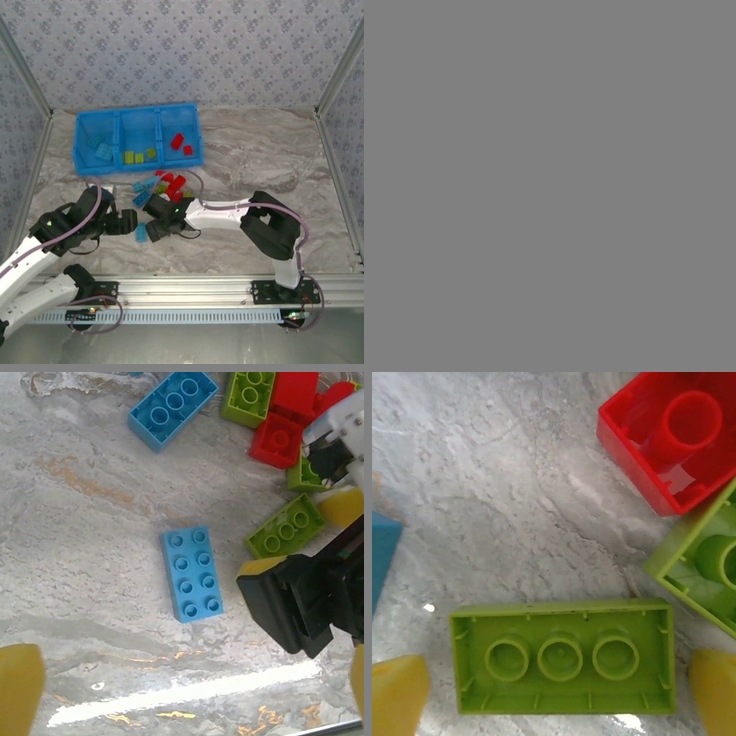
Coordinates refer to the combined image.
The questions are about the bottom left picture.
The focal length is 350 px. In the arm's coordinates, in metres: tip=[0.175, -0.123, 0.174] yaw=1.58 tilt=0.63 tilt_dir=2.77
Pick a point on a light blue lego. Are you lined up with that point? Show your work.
Light blue lego: pixel (192, 574)
Spot straight below the gripper: (137, 610)
Gap right in the image ≈ 0.035 m
Gap up in the image ≈ 0.026 m
Image right, in the arm's axes = (cos(yaw), sin(yaw)) = (cos(1.58), sin(1.58)) = (-0.009, 1.000)
Image up, in the arm's axes = (-sin(yaw), cos(yaw)) = (-1.000, -0.009)
Move = gap right * image right + gap up * image up = 0.035 * (-0.009, 1.000) + 0.026 * (-1.000, -0.009) = (-0.026, 0.035) m
Goal = tip + move = (0.175, -0.123) + (-0.026, 0.035) = (0.149, -0.088) m
Length of the move = sqrt((-0.026)^2 + 0.035^2) = 0.044 m
Lined up (within 0.02 m)? 0.044 >= 0.02, so no
